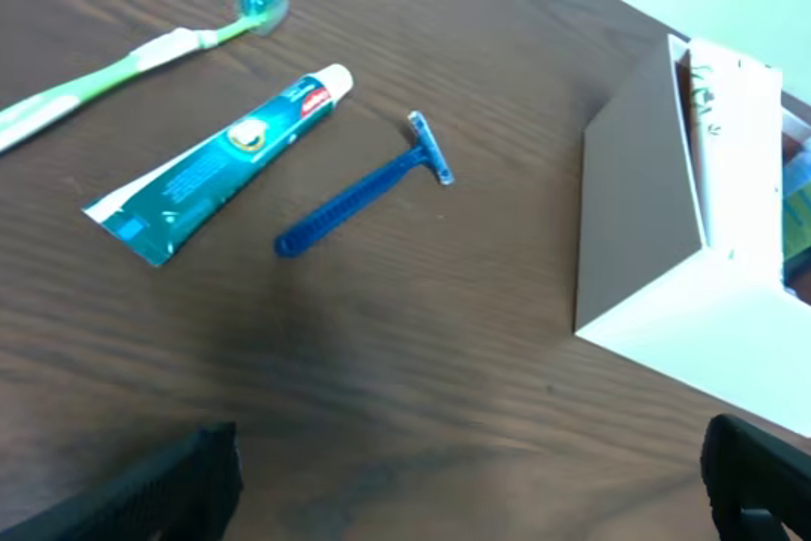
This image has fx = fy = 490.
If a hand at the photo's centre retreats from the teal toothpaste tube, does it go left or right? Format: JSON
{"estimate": "right"}
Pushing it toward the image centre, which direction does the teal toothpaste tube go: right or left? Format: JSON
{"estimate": "right"}
